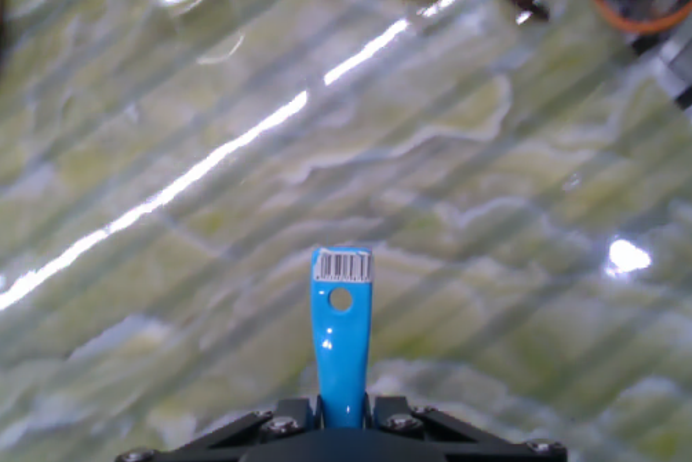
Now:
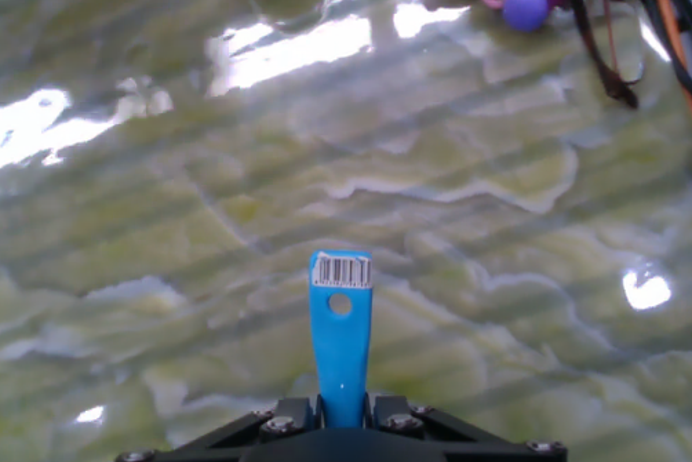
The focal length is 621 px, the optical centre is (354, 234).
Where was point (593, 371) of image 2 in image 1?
[585, 271]
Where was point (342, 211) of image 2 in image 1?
[304, 194]
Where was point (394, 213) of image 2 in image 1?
[353, 181]
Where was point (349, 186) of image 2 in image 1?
[304, 169]
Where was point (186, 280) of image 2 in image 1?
[168, 308]
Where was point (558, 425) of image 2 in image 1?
[564, 335]
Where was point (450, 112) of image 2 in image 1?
[377, 73]
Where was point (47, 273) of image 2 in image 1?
[29, 341]
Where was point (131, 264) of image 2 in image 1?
[111, 306]
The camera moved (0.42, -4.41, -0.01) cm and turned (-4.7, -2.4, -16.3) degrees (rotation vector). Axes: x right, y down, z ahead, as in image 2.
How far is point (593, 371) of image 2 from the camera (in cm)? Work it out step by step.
Same point in image 1: (585, 271)
Lens distortion: small
Without the rotation = (585, 271) rotated by (4.7, 2.4, 16.3) degrees = (601, 289)
Disparity in y = 289 - 371 = -82 px
Pixels from centre = 289 - 234 = 55 px
Depth = (focal length * move down - pixels from centre * move ahead) / disparity = (621 * (-4.41) - 55 * (-0.01)) / (-82) = (-2738.61 - (-0.55)) / (-82) = -2738.06 / (-82) = 33.4 cm
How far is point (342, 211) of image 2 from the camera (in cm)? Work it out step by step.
Same point in image 1: (304, 194)
Lens distortion: small
Without the rotation = (304, 194) rotated by (4.7, 2.4, 16.3) degrees = (350, 134)
Disparity in y = 134 - 211 = -77 px
Pixels from centre = 134 - 234 = -100 px
Depth = (focal length * move down - pixels from centre * move ahead) / disparity = (621 * (-4.41) - (-100) * (-0.01)) / (-77) = (-2738.61 - 1) / (-77) = -2739.61 / (-77) = 35.6 cm
